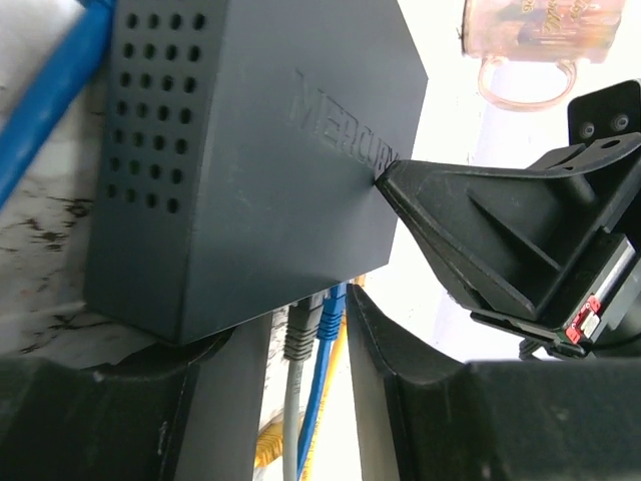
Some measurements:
nearer the camera, the point at (387, 116) or the point at (340, 369) ... The point at (387, 116).
depth to the point at (349, 192) ... 0.129 metres.
nearer the camera, the point at (139, 119) or the point at (394, 52) ... The point at (139, 119).
the point at (321, 372) distance to camera ... 0.181 metres.
the point at (93, 36) distance to camera ... 0.071 metres.
